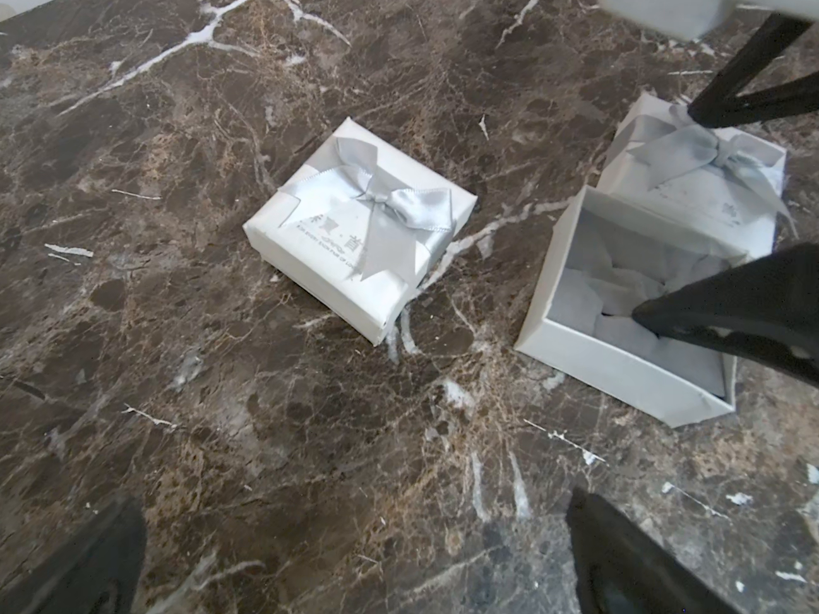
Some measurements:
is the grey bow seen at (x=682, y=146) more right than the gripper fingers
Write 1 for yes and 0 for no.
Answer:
1
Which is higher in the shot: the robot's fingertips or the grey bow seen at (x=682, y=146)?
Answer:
the grey bow seen at (x=682, y=146)
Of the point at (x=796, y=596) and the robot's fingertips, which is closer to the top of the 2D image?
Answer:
the robot's fingertips
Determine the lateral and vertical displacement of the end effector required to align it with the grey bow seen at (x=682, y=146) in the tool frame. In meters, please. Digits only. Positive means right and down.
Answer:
[0.163, -0.046]
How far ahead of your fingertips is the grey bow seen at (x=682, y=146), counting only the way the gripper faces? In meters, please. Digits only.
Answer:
0.154
